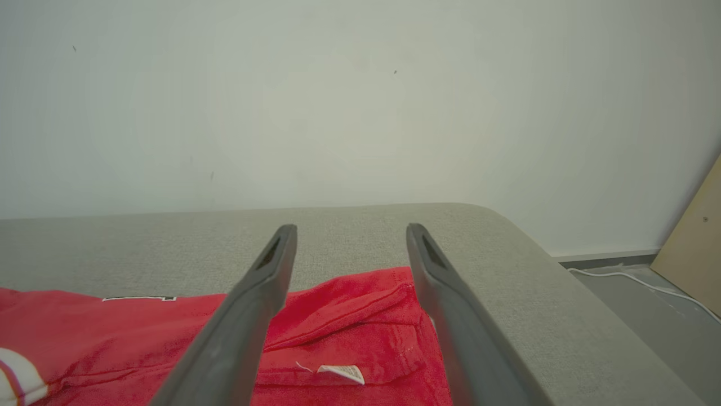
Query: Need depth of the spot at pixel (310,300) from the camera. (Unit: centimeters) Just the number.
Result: 23.0
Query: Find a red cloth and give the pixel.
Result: (349,316)
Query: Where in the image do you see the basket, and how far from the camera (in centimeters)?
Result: Not found.
